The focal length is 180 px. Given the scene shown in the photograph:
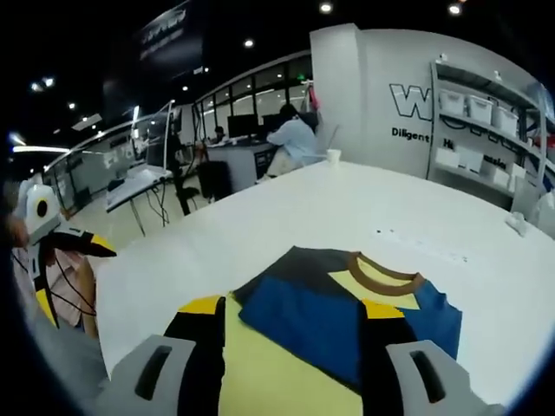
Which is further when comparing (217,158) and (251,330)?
(217,158)

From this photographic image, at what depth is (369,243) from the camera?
13.56 inches

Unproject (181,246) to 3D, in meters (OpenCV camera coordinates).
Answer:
(-0.245, 0.069, 0.372)

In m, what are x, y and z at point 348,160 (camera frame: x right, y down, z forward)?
(0.816, -0.755, 2.302)

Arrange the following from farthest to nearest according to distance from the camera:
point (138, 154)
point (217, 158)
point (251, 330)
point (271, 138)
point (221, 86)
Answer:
point (221, 86) > point (138, 154) > point (217, 158) > point (271, 138) > point (251, 330)

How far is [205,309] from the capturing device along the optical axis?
0.082 meters

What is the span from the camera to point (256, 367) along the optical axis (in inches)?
6.20

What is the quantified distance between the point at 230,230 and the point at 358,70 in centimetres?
244.2

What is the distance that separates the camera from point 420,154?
1.806 m

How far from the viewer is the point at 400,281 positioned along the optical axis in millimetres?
244

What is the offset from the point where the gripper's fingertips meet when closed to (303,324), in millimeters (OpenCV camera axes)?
(8, 82, 77)

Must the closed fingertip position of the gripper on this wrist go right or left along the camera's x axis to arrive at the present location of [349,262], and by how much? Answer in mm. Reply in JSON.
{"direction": "right", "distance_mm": 97}

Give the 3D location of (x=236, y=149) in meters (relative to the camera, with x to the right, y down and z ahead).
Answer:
(-0.642, -0.844, 2.133)

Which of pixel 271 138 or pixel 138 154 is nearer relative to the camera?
pixel 271 138

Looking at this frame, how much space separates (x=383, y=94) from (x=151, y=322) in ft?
9.128

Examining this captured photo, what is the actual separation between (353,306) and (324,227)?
213 millimetres

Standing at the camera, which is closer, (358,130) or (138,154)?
(358,130)

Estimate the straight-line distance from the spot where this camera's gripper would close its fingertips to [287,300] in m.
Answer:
0.127

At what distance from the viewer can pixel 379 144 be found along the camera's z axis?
2126 mm

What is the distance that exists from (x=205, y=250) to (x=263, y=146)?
6.309ft

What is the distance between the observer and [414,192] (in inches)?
22.24

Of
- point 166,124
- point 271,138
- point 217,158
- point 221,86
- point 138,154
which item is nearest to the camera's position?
point 166,124

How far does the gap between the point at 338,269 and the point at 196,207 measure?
2.505 meters

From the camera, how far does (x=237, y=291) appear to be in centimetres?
25.2

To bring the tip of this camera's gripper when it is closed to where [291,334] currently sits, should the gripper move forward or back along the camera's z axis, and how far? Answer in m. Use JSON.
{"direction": "forward", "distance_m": 0.065}

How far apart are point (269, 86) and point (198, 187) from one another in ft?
8.653

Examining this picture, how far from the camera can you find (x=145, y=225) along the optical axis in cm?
197.4
